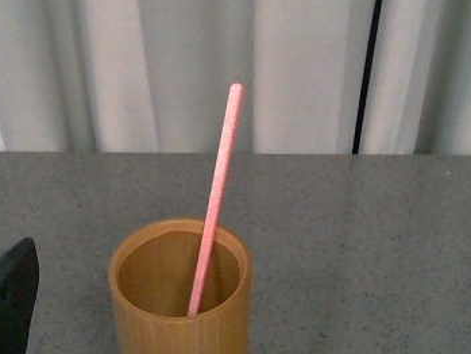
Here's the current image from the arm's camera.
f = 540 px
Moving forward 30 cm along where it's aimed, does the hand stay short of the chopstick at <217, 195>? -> no
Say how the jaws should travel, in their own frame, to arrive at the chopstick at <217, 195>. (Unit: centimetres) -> You'd move 0.1 cm left, 12.4 cm down and 18.5 cm forward.
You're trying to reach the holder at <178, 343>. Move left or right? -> Pretty sure it's left.
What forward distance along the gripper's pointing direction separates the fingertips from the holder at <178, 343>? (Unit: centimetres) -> 11.2 cm in the pointing direction.
